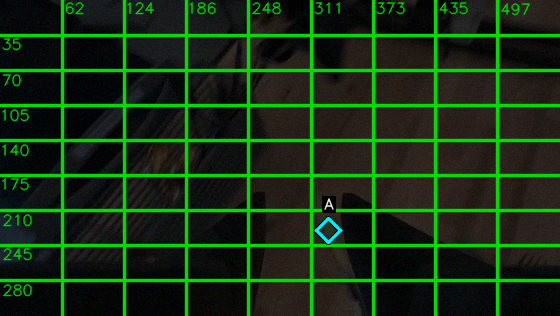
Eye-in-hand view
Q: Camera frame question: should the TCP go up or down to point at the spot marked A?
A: down
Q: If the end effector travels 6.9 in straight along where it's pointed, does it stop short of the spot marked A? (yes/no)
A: yes
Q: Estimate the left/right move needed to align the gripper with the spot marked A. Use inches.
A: right: 2.4 in
